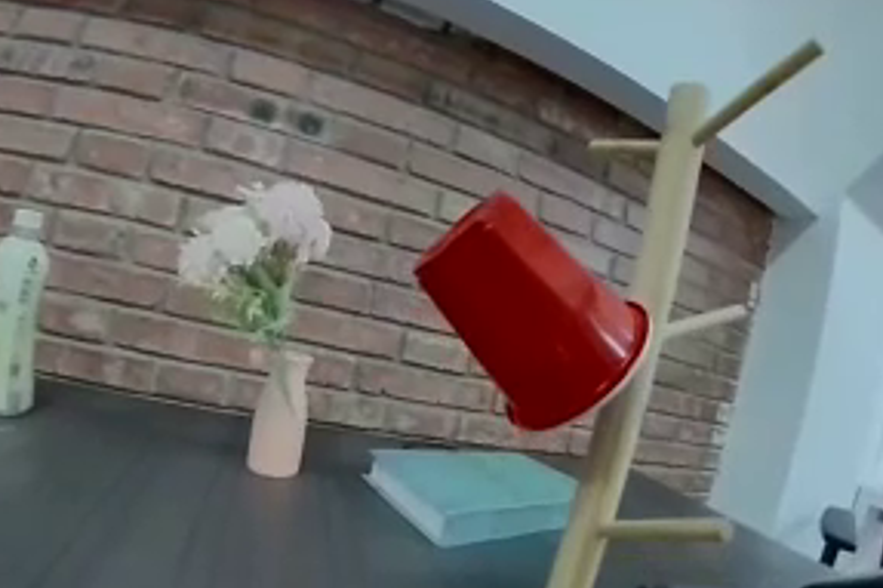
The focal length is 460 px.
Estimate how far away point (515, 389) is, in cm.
17.2
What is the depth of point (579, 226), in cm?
83.8
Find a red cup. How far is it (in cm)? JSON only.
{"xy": [539, 321], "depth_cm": 16.0}
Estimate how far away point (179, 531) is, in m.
0.302
